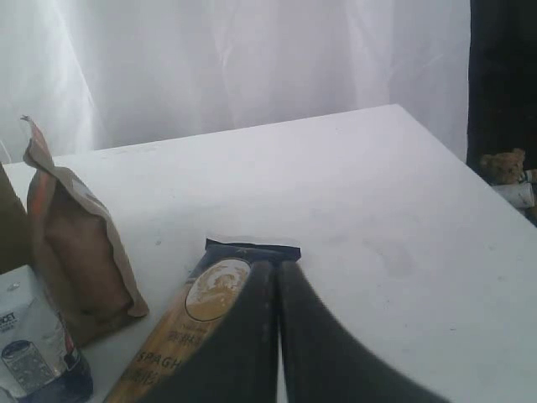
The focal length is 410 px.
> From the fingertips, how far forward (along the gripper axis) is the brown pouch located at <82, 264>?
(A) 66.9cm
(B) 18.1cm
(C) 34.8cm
(B) 18.1cm
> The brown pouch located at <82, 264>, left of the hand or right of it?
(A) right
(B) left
(B) left
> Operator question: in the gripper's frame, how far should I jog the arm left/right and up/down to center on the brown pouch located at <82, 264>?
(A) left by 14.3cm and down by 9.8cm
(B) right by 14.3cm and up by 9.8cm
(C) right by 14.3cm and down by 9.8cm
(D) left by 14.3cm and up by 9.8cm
(A) left by 14.3cm and down by 9.8cm
